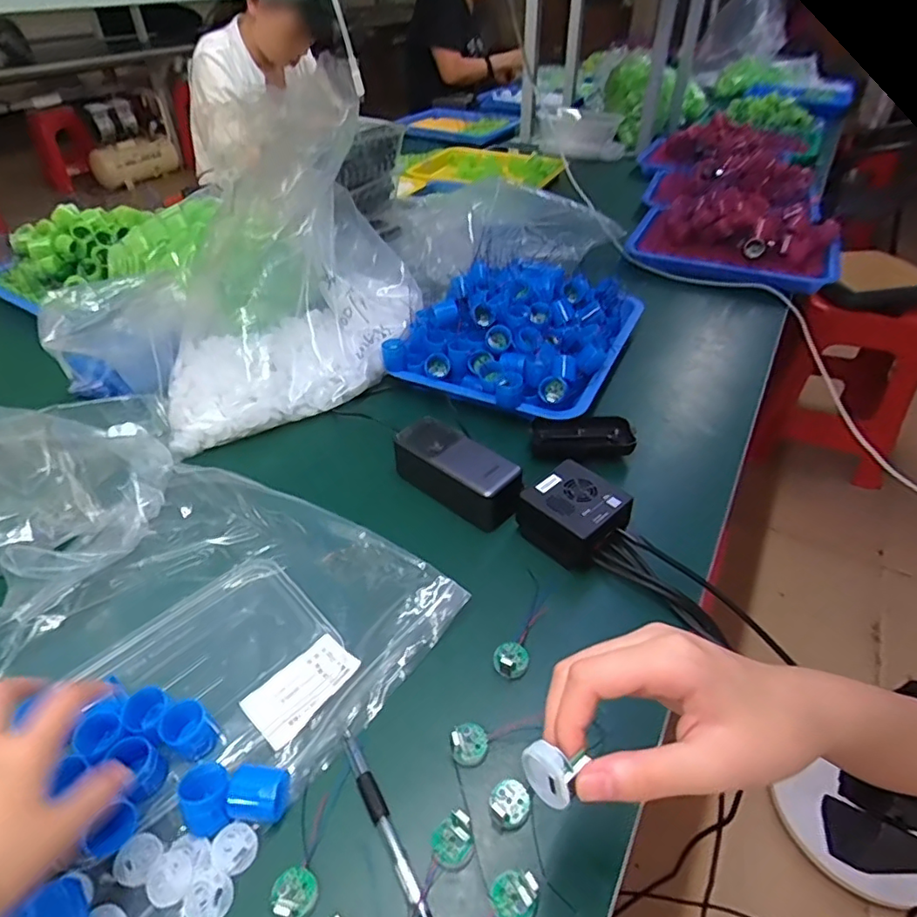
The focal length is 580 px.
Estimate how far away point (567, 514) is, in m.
0.503
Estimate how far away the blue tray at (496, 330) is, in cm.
74.7
